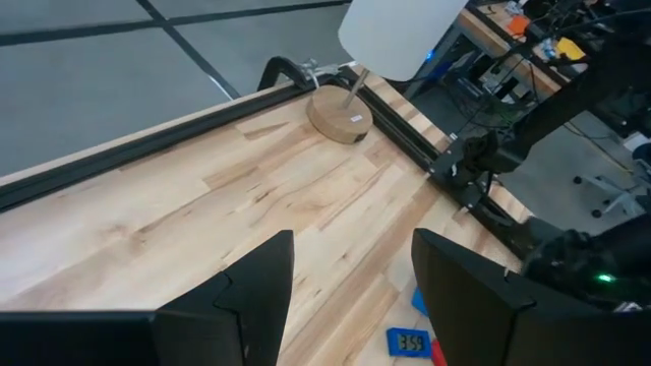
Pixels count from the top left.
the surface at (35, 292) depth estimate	0.336 meters.
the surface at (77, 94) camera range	1.519 meters.
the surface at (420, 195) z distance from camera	0.687 meters.
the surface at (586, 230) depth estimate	2.691 meters.
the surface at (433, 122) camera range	2.304 meters.
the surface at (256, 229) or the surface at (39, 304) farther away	The surface at (256, 229).
